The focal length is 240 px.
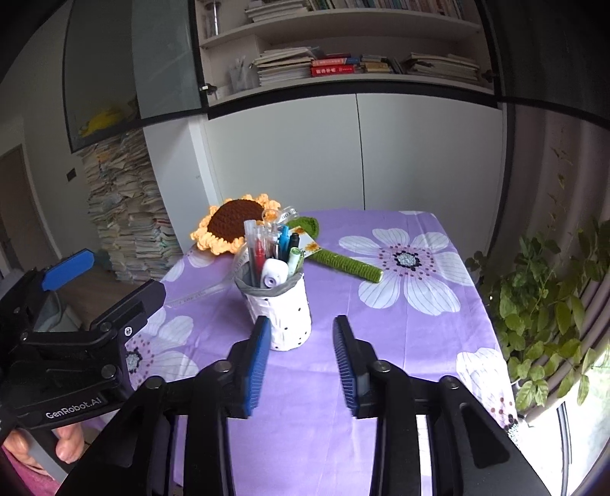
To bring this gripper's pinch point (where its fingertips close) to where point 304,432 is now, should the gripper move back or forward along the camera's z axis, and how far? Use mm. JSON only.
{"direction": "forward", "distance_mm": 54}

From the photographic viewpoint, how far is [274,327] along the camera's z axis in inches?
9.69

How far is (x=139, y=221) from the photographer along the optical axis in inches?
40.91

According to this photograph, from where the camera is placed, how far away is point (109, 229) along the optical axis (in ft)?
3.743

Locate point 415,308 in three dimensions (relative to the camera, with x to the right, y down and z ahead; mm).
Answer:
(155, 66, 293)

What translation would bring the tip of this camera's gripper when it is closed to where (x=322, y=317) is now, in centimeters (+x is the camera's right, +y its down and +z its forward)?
(2.5, 3.9, 17.9)

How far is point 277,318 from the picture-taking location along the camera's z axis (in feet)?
0.781

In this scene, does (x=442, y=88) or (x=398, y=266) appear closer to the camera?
(x=398, y=266)

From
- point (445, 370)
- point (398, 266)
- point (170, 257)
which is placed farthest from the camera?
point (170, 257)

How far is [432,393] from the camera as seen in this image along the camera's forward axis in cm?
6.5

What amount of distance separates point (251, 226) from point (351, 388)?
19.5 centimetres

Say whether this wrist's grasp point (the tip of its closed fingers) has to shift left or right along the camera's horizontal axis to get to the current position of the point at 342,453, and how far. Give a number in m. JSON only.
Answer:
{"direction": "right", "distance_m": 0.034}

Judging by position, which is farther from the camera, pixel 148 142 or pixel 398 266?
pixel 148 142

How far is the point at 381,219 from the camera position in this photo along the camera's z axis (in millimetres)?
518

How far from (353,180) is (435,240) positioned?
0.391m

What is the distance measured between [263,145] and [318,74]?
0.297 m

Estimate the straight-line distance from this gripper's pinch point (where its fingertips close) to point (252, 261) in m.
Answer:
0.141

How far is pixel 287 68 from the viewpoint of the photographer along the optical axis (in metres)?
0.581

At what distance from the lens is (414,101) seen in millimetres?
528

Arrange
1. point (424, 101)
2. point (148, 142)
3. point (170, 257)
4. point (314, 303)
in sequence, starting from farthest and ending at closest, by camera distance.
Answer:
point (170, 257), point (148, 142), point (424, 101), point (314, 303)

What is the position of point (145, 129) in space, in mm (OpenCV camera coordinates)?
(-604, -500, 644)

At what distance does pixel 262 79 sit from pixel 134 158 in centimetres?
68.8

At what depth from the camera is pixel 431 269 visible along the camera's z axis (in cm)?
35.3

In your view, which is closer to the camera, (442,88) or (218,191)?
(442,88)

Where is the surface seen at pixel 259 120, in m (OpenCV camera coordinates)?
(-0.141, -0.453, 0.653)

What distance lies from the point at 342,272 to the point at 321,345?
0.478ft

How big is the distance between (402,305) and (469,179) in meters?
0.633
